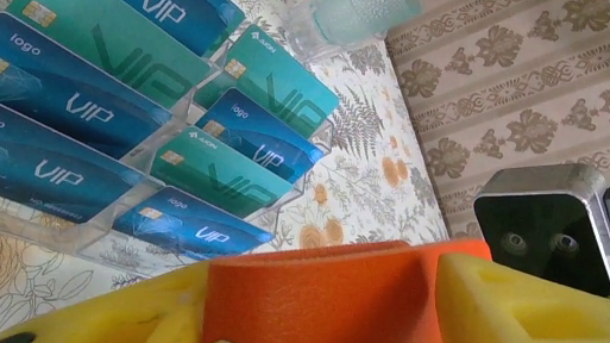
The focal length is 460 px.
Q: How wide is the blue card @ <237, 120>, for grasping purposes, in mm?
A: It measures about 30 millimeters.
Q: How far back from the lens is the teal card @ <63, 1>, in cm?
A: That's 19.6 centimeters.
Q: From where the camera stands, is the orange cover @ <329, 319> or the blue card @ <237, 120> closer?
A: The nearer one is the orange cover.
